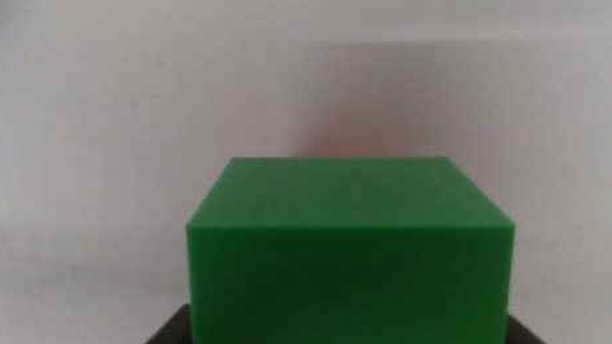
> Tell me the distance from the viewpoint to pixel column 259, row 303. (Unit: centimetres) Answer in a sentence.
The camera is separated from pixel column 259, row 303 by 10.1 centimetres.
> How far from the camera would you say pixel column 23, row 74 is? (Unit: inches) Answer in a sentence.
The range from the camera to pixel column 23, row 74 is 8.9 inches.
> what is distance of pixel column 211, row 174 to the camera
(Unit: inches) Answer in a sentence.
The depth of pixel column 211, row 174 is 8.8 inches.
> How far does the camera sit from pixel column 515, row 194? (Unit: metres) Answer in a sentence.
Looking through the camera, pixel column 515, row 194 is about 0.224 metres away.
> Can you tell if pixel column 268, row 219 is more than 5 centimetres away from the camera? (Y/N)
Y.
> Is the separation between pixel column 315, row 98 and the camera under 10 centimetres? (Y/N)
N.
